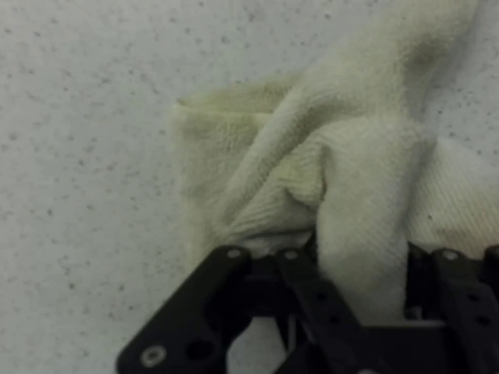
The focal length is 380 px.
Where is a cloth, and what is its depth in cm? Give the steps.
Location: (307, 148)
Edge pixels: (182, 215), (456, 143)
Apparent size = sqrt((456 - 182)^2 + (215 - 143)^2) = 283 px
Actual size: about 11.0 cm
Distance from the camera = focal length * actual size / apparent size = 380 * 11.0 / 283 = 14.8 cm
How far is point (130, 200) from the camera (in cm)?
15.8
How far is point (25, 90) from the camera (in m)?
0.146
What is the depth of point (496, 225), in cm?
14.2
